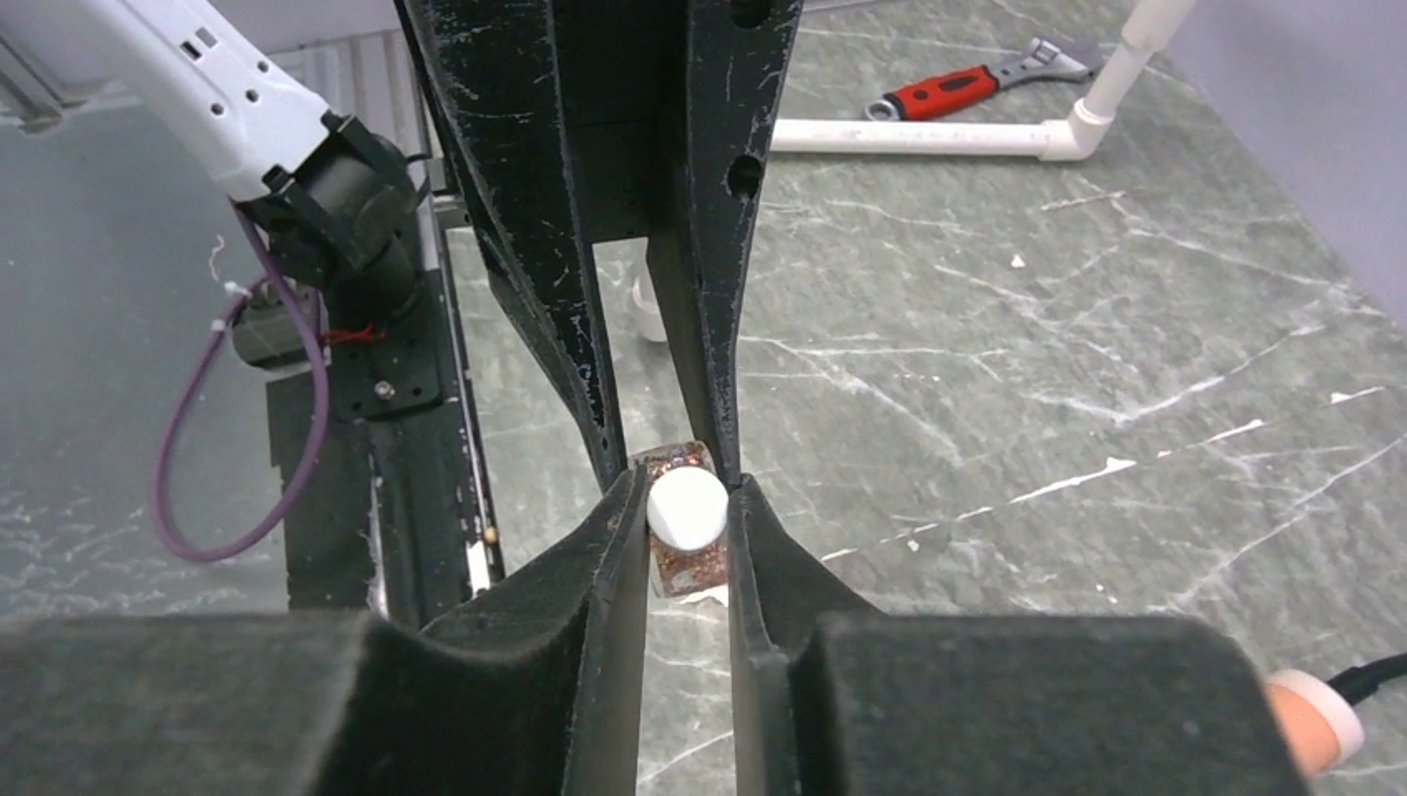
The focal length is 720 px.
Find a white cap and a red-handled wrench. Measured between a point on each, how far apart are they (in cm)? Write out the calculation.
White cap: pixel (686, 509), depth ≈ 13.4 cm
Red-handled wrench: pixel (925, 100), depth ≈ 63.7 cm
Difference in the image plane ≈ 34.1 cm
Depth difference = 63.7 − 13.4 = 50.3 cm
Straight-line distance = √(difference in the image plane² + depth difference²) = √(34.1² + 50.3²) = 60.8 cm
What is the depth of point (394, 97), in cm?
63.1
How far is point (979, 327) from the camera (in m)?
0.549
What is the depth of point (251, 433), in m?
0.479
